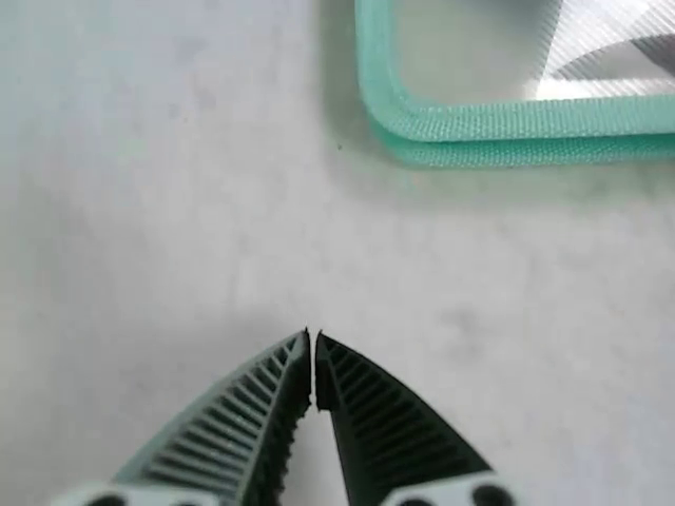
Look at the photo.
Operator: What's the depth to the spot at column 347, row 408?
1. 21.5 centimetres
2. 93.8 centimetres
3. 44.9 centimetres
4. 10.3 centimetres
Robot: 4. 10.3 centimetres
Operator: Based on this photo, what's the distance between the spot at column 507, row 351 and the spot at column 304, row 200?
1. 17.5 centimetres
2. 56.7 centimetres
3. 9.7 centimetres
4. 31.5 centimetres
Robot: 3. 9.7 centimetres
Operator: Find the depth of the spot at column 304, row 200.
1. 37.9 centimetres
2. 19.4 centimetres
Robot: 2. 19.4 centimetres
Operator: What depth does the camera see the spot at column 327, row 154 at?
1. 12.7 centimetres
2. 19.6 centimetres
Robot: 2. 19.6 centimetres
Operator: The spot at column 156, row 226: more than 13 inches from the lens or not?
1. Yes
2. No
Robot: 2. No
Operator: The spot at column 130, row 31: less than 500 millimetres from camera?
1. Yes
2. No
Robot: 1. Yes
